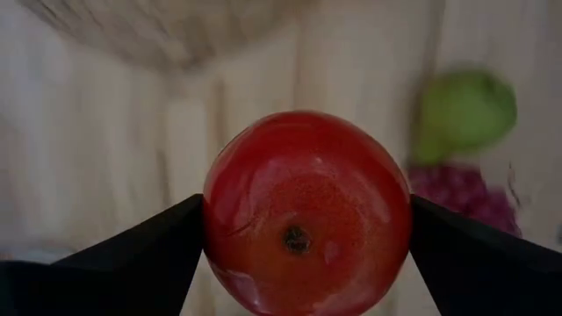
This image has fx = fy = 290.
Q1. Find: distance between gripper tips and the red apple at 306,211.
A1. Looks like 1.6 cm.

